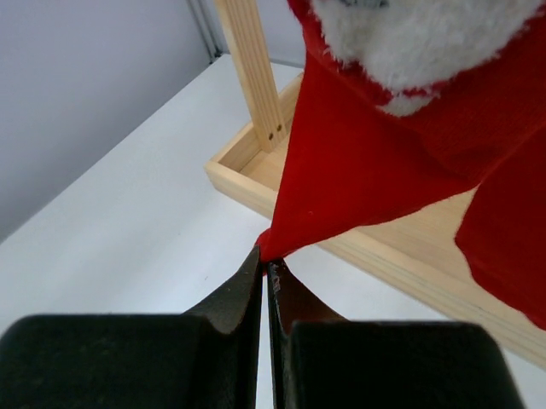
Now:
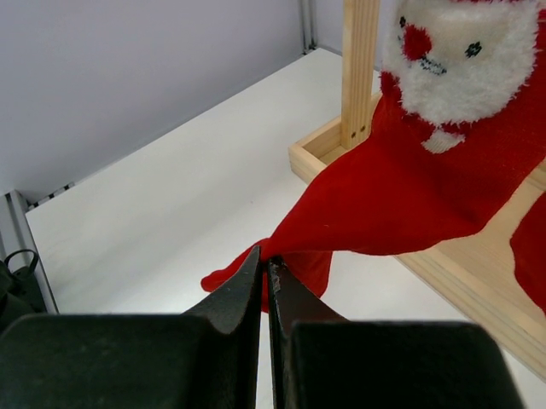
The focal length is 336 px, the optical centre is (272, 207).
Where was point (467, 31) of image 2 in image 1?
moved
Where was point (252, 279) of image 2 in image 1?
on the gripper
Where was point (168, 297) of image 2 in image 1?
hidden
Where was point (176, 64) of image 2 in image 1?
[69, 102]
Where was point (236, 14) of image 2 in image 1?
[124, 36]
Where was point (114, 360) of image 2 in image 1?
on the gripper
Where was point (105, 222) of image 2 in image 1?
[19, 298]
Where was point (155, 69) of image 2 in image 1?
[46, 113]
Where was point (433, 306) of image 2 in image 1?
[387, 300]
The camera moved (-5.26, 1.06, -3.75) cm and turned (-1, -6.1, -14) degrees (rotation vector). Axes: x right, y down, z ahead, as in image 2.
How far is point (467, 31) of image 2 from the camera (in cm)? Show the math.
Same point in image 1: it moved, so can't triangulate
Estimated depth ≈ 7.7 cm
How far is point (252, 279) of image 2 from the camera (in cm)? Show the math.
Same point in image 1: it moves with the camera, so can't triangulate
Estimated depth ≈ 10.6 cm
